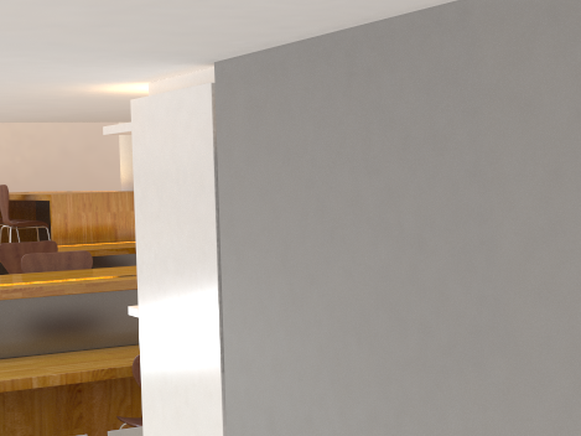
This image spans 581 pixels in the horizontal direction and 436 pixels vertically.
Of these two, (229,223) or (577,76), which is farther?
(229,223)

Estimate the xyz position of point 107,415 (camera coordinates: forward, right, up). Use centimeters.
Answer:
(508, -85, -92)

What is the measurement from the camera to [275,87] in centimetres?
144

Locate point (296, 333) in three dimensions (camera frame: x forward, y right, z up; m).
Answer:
(1.42, 0.01, -0.15)

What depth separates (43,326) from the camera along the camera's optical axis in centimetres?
498

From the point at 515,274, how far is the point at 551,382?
11cm

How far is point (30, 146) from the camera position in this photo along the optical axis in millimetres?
11785

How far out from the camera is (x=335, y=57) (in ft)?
4.27

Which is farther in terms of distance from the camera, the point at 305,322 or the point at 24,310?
the point at 24,310

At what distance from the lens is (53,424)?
496cm

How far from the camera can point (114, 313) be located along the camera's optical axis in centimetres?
514

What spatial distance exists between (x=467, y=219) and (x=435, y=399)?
7.9 inches

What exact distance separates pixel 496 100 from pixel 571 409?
0.97 feet

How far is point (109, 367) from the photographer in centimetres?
458

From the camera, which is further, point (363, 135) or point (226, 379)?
point (226, 379)

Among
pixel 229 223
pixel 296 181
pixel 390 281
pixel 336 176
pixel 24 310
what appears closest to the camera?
pixel 390 281

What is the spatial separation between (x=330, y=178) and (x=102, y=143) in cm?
1107

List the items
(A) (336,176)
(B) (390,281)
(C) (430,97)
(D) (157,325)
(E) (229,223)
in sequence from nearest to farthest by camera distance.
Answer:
(C) (430,97) → (B) (390,281) → (A) (336,176) → (E) (229,223) → (D) (157,325)

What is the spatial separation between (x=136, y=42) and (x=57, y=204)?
23.1 feet

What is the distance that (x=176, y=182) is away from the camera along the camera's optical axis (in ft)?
5.76

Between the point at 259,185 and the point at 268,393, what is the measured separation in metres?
0.28

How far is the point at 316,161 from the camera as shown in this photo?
135 centimetres

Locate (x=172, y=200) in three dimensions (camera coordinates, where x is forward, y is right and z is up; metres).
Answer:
(1.77, -0.19, 0.03)
